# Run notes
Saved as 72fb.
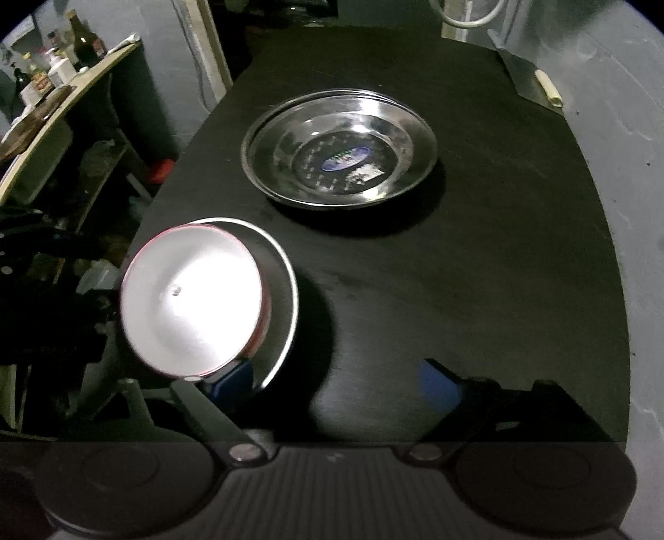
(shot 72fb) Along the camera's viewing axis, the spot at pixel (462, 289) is 21.5 cm out.
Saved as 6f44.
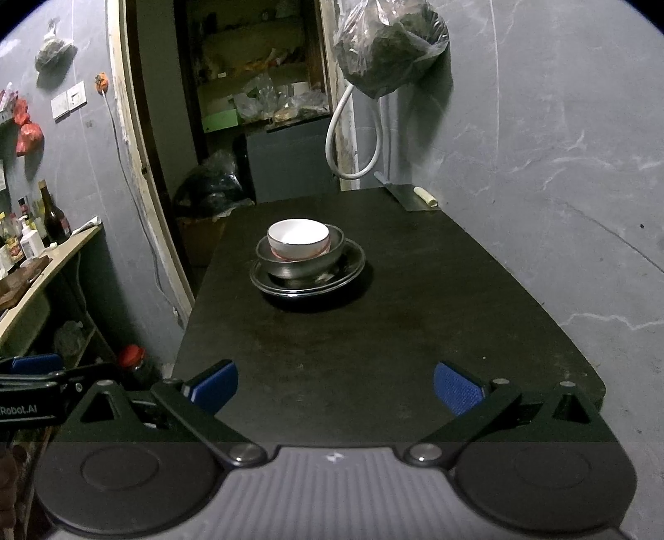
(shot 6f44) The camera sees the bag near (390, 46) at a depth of 42.1 cm.
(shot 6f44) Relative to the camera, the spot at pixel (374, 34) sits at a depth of 41.6 cm.
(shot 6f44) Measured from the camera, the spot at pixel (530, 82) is 26.7 cm away.
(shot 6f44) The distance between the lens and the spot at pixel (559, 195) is 28.9 cm.
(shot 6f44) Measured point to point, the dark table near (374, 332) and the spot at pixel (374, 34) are 51.9 cm apart.
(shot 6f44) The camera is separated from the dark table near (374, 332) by 35.3 cm.
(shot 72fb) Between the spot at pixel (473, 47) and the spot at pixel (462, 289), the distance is 49.6 cm.
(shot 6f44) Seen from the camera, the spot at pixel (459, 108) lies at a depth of 45.7 cm.
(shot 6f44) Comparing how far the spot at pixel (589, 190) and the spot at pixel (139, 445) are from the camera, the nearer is the spot at pixel (139, 445).
